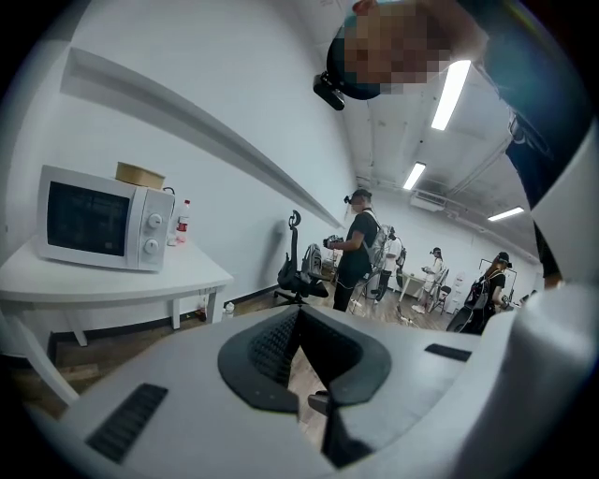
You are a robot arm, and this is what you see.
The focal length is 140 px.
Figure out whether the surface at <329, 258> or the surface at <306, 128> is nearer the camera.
surface at <306, 128>
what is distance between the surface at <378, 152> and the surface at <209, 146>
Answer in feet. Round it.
12
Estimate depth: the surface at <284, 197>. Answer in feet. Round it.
5
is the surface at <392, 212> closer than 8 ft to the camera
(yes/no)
No.
